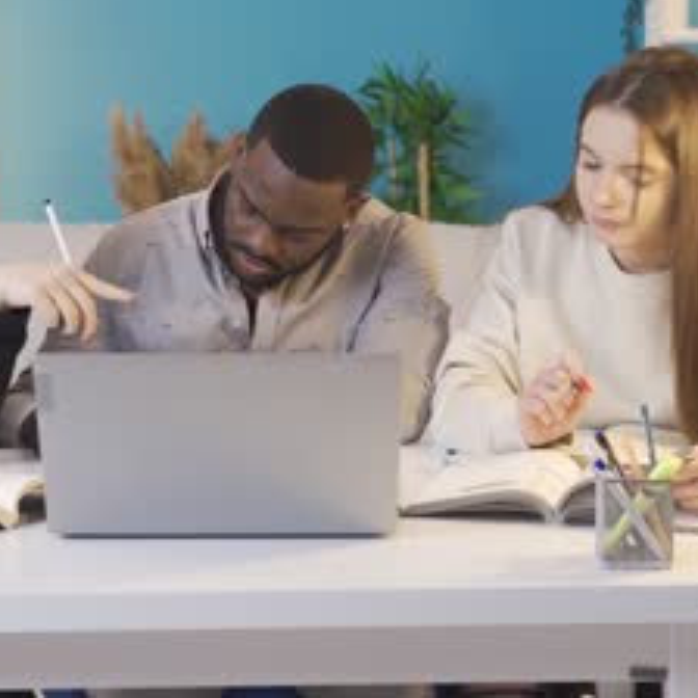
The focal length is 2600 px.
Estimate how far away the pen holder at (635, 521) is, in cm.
259.2
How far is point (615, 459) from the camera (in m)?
2.69
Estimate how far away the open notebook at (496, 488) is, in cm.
281.8
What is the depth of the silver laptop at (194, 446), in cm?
260.9
